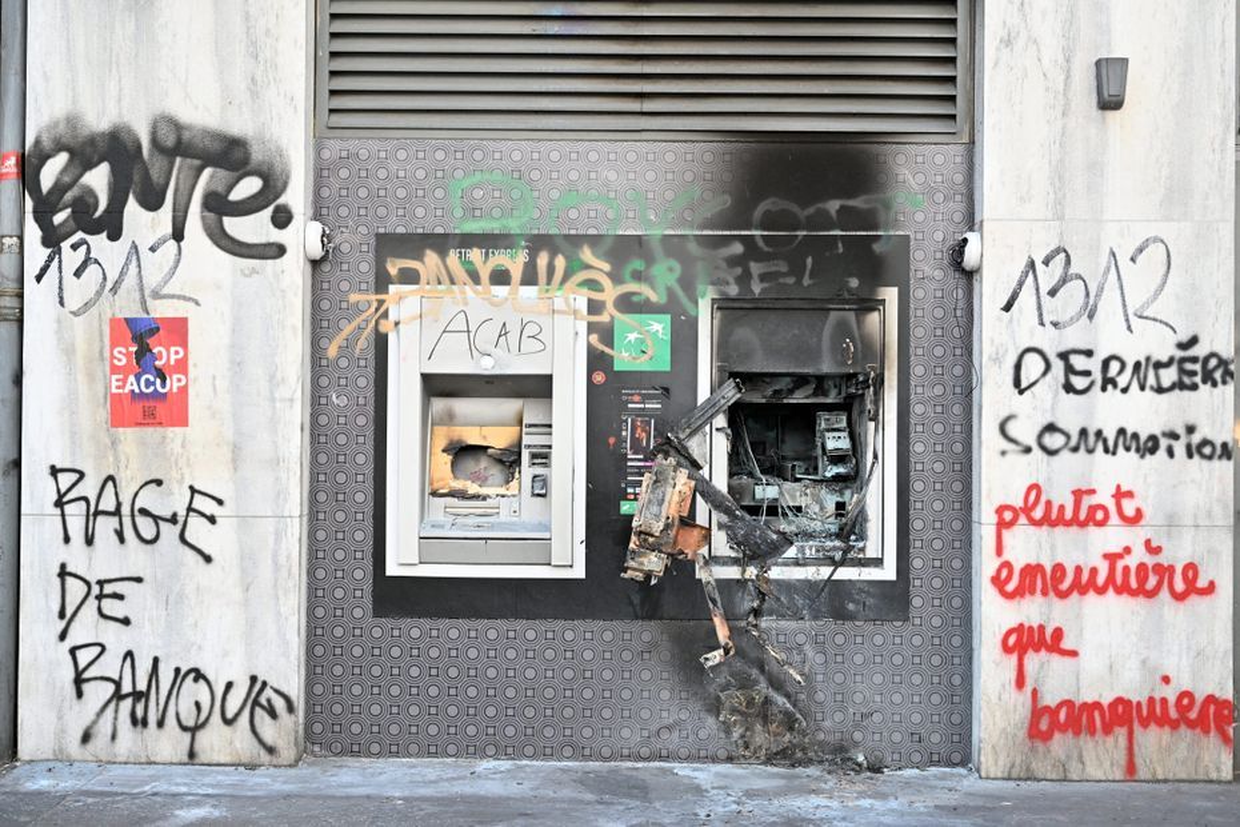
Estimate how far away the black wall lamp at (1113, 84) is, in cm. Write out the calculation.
Opposite edges: (1111, 57), (1111, 111)
Real size ≈ 25.8 cm
Apparent size = 111 − 57 = 54 px
Focal length ≈ 1180 px
Depth = focal length × real size / apparent size = 1180 × 25.8 / 54 = 563.8 cm
